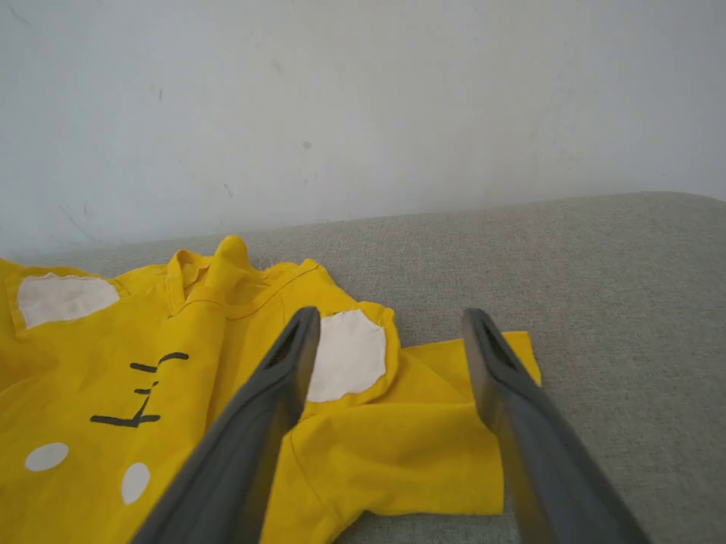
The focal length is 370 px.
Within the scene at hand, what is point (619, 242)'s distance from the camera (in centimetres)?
28.5

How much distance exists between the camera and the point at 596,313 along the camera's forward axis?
0.226 m

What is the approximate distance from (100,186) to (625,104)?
670 millimetres

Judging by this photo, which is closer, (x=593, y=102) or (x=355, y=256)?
(x=355, y=256)

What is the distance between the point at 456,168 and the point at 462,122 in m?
0.057

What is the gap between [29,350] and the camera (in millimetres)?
254

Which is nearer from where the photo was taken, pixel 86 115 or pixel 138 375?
pixel 138 375

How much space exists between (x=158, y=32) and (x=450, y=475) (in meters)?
0.484

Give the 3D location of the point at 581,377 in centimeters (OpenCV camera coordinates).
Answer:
(11.8, 5.7, 19.4)

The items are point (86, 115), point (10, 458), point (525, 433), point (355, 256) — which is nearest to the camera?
point (525, 433)

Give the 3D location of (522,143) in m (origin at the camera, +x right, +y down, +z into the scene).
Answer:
(0.188, -0.151, 0.426)

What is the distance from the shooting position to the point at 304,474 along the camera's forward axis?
0.555ft

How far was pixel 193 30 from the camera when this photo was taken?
0.391 m

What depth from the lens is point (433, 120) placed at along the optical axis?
421mm

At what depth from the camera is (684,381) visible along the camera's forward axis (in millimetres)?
182

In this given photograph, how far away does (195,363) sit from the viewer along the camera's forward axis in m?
0.219

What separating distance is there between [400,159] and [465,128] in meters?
0.084

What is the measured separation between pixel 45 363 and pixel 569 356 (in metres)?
0.327

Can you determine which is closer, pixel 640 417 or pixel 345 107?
pixel 640 417

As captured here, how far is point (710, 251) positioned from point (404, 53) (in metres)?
0.328

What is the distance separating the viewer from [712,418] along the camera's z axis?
166 millimetres

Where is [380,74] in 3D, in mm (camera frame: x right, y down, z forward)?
(19, -211, 396)

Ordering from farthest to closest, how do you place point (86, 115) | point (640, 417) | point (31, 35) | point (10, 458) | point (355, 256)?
point (86, 115) → point (31, 35) → point (355, 256) → point (10, 458) → point (640, 417)
